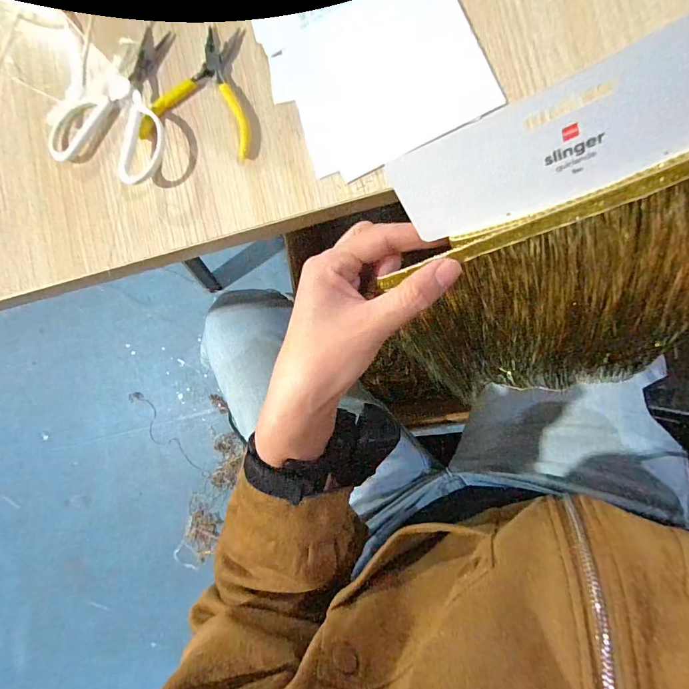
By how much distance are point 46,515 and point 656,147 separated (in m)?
1.638

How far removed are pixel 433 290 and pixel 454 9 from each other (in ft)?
0.799

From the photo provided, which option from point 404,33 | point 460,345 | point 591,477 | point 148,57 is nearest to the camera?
point 404,33

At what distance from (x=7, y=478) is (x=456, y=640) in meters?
1.529

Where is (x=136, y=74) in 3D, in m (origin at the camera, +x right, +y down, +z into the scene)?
(-0.181, -0.236, 0.337)

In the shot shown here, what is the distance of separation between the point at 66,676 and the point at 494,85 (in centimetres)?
189.8

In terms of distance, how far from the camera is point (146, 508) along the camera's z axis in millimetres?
1225

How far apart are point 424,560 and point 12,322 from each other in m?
1.418

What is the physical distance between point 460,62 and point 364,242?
18.7cm

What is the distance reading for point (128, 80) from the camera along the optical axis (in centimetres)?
33.8

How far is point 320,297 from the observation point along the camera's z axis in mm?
225

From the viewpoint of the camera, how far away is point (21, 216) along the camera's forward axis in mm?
355

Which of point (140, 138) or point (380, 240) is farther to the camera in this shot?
point (140, 138)

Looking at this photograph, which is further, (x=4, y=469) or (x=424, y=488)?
(x=4, y=469)

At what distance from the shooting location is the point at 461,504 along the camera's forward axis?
15.65 inches

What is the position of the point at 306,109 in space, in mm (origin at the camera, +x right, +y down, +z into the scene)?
(-30, -190, 312)

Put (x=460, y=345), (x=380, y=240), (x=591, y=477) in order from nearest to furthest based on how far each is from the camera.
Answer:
1. (x=380, y=240)
2. (x=591, y=477)
3. (x=460, y=345)

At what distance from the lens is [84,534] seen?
1.248 meters

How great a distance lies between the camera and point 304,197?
31.1 centimetres

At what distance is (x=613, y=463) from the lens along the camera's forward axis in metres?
0.408

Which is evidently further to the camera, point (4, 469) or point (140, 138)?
point (4, 469)

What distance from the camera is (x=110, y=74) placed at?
342 millimetres

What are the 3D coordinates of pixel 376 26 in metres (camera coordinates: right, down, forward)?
(0.025, -0.254, 0.308)
